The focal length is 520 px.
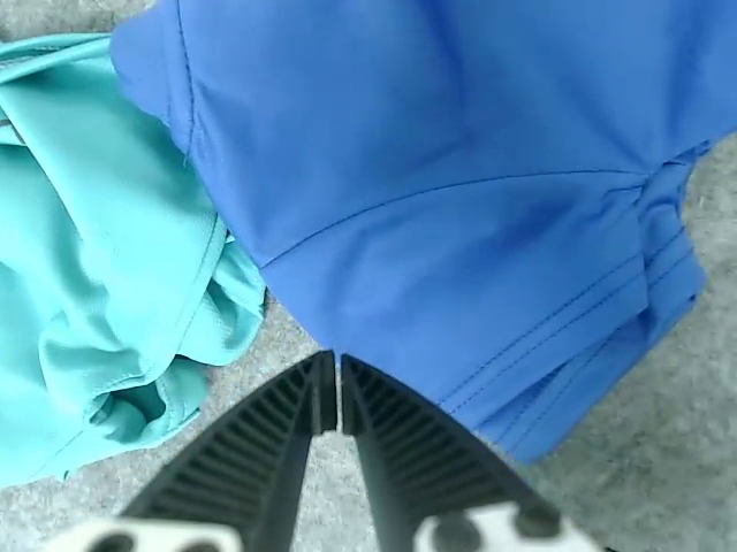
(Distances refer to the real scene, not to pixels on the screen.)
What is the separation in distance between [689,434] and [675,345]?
0.04 meters

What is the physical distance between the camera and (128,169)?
182 millimetres

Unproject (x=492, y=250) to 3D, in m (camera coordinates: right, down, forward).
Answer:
(0.046, -0.010, 0.188)

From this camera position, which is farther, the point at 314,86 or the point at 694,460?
the point at 694,460

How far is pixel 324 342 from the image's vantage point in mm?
193

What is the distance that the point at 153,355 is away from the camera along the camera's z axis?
19.5 centimetres

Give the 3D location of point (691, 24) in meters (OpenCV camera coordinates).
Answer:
(0.109, -0.085, 0.175)

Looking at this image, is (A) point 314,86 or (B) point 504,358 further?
(B) point 504,358

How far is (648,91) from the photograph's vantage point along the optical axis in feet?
0.59

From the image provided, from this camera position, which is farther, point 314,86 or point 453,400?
point 453,400

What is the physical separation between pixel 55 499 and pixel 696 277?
288 millimetres

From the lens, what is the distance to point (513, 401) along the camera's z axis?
0.20 meters

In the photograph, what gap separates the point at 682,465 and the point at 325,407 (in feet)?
0.52

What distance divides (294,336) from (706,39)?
18.3cm

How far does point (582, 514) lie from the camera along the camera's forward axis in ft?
0.68

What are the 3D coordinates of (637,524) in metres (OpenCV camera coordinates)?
(0.106, 0.097, 0.204)

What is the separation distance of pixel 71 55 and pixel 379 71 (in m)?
0.11

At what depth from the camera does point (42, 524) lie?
246 millimetres

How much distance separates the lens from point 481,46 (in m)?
0.18

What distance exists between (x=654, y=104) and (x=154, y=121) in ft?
0.58

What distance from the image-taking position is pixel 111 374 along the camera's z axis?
0.621ft
